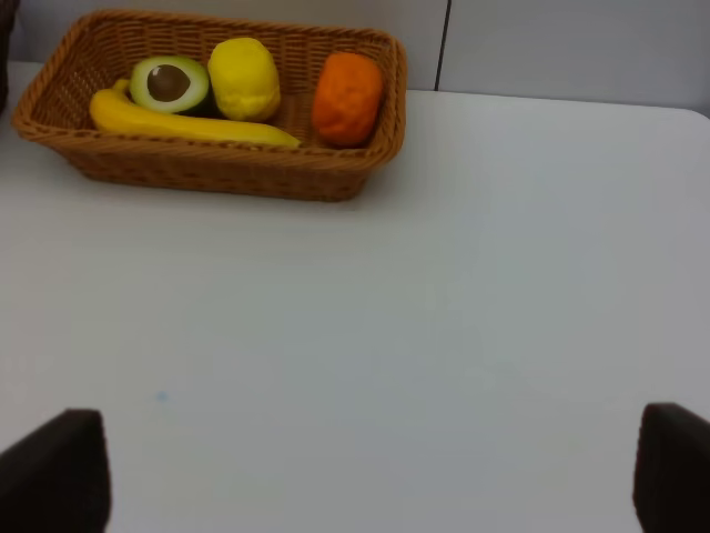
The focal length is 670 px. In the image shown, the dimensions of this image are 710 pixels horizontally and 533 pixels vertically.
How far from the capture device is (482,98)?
67.8 cm

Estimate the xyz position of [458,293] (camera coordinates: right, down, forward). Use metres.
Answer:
(0.078, 0.017, 0.497)

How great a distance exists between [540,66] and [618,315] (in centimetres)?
28.4

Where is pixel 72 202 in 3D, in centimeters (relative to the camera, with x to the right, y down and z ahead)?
(-22.8, -5.5, 54.6)

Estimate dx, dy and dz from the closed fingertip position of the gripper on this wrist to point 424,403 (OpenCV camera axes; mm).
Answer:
(40, 55, 311)

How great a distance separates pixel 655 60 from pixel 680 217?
0.570ft

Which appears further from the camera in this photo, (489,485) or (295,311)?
(295,311)

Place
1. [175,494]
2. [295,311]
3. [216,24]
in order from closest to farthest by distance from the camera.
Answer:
[175,494]
[295,311]
[216,24]

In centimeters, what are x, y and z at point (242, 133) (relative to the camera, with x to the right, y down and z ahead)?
(-9.0, -10.9, 53.7)

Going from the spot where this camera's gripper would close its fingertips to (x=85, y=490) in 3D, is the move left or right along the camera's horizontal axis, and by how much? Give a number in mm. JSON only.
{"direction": "left", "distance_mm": 48}

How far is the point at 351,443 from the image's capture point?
0.409 metres

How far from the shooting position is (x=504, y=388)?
1.450 feet

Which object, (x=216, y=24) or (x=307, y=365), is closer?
(x=307, y=365)

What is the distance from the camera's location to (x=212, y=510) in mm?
378

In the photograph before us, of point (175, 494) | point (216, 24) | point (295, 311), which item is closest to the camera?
point (175, 494)

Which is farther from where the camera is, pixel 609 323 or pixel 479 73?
pixel 479 73

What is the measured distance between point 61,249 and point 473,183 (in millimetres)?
339

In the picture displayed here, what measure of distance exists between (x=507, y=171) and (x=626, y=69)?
17.2 centimetres

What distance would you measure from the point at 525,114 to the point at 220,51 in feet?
0.978

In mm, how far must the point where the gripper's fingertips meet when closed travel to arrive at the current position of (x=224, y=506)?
290

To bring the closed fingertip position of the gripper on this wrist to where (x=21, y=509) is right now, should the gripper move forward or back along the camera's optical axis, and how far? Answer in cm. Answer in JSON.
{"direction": "back", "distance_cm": 2.8}

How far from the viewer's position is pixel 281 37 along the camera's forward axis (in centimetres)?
61.4

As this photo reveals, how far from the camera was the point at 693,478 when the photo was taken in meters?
0.101

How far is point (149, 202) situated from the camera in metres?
0.550

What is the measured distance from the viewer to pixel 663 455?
0.358ft

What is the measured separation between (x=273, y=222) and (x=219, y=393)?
16.3 centimetres

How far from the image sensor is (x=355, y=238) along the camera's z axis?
53.3cm
